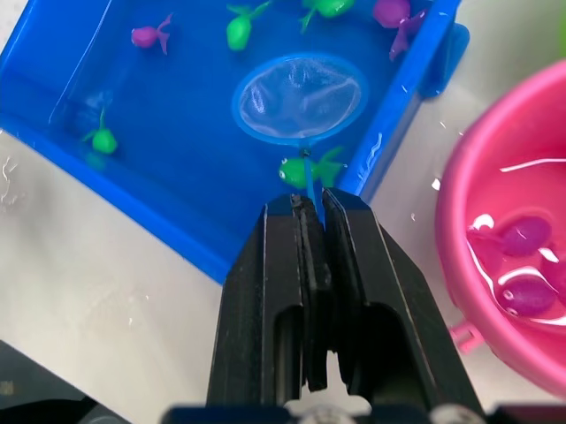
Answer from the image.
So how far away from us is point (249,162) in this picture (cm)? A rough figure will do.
23cm
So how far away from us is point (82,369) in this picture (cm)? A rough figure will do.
27cm
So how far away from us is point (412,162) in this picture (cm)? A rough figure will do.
21cm
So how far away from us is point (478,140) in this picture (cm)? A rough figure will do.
12cm
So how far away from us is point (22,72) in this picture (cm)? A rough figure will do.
26cm
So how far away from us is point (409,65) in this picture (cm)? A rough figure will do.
14cm
